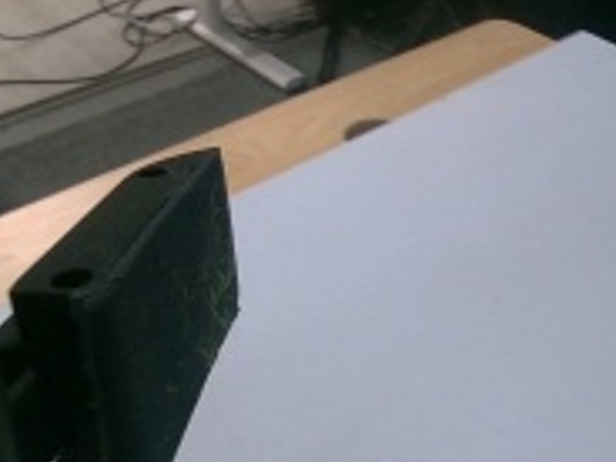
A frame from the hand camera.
distance camera to pixel (386,202) = 46.5 cm
deeper of pixel (132,460) and pixel (229,410) = Pixel (229,410)
pixel (115,108) z distance from camera = 191.6 cm
pixel (446,21) or pixel (105,353) farther away = Pixel (446,21)
lens-to-pixel (162,135) distance = 181.3 cm
straight-line distance pixel (446,21) to pixel (386,202) = 130.6 cm
